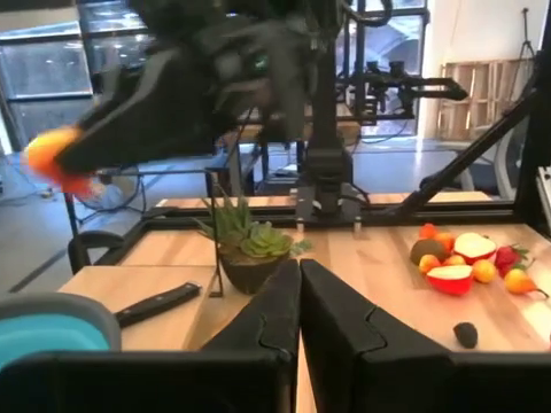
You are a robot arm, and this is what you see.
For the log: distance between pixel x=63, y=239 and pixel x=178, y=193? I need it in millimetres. 984mm
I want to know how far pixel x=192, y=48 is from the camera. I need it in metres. That's 0.190m.
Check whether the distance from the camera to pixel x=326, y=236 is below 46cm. No.
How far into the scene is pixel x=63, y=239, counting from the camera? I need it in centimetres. Approximately 270.4cm.
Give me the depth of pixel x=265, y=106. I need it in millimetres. Its depth is about 180mm.
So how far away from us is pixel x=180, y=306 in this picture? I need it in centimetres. It's 42.3cm away.
